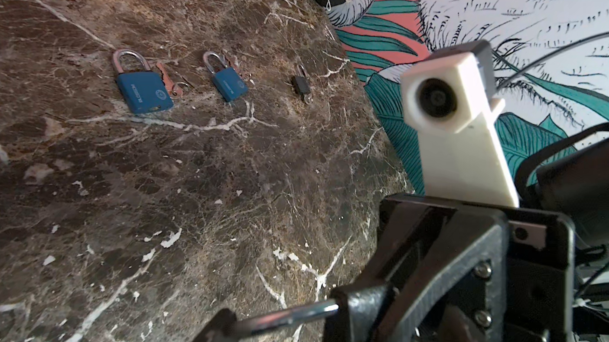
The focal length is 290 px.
**Question:** Along the image's horizontal axis, which side of the shackle do the jaws fall on?
**Answer:** right

**Question:** Is the padlock beyond a 20cm straight-line reach from the fingertips of the gripper? Write 1 for yes and 0 for no.
**Answer:** 1

**Question:** Would getting the shackle to the padlock involve moving it closer to the camera or farther from the camera?
**Answer:** farther

**Question:** is the shackle down or up from the padlock in the photo? one word answer
**Answer:** down

